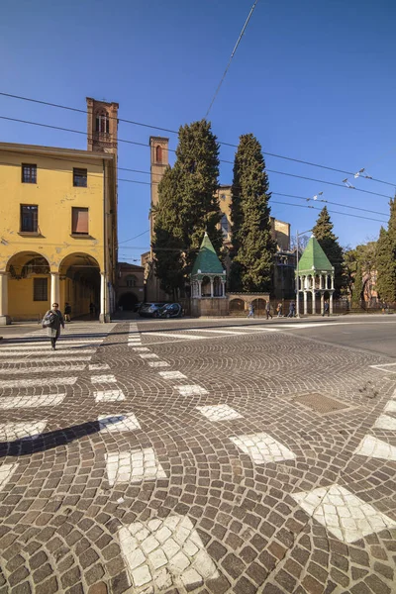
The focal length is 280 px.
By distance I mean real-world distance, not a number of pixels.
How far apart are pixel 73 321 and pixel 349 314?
33.0 meters

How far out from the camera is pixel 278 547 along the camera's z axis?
189 cm

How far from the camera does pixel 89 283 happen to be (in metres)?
38.1

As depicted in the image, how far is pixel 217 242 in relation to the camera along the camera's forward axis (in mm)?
35906

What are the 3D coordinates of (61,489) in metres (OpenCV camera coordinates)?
(-1.21, 1.72, 2.51)

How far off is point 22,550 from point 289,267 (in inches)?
1899

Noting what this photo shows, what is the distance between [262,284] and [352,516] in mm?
35048

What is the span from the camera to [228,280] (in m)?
39.1

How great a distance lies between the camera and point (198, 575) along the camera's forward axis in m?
1.68

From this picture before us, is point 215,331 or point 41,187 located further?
point 41,187

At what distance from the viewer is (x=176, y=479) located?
261 centimetres

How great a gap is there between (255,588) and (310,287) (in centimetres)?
3683

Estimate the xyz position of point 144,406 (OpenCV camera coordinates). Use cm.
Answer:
(-84, 171, 441)

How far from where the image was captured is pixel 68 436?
3490 mm

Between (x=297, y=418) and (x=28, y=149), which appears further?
(x=28, y=149)

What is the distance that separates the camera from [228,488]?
2.49 m

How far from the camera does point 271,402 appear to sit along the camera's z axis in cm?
455

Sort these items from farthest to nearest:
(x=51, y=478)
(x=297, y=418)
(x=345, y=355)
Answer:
(x=345, y=355) > (x=297, y=418) > (x=51, y=478)

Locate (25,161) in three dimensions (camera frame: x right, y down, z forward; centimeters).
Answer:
(-1191, -932, 1942)

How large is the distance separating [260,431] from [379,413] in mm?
1951

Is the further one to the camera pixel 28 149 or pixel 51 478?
pixel 28 149

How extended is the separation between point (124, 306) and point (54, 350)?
44.5 m

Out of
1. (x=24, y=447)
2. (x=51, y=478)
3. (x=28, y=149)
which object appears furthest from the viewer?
(x=28, y=149)
